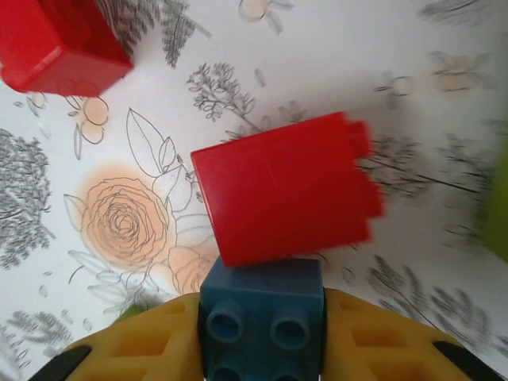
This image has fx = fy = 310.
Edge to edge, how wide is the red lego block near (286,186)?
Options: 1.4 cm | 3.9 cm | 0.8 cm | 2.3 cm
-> 3.9 cm
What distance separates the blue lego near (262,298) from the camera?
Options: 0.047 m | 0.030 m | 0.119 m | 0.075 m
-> 0.075 m
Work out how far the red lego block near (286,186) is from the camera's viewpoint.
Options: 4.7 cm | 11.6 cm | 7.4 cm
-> 7.4 cm
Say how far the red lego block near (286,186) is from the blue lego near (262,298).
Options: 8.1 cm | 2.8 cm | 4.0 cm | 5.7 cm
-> 2.8 cm
